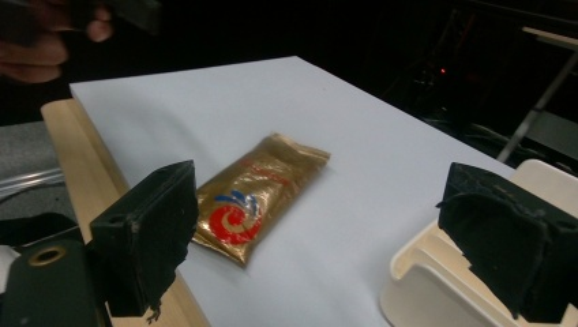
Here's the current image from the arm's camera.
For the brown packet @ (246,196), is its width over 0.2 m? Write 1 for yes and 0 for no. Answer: 0
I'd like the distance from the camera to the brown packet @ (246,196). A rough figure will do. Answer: approximately 0.30 m
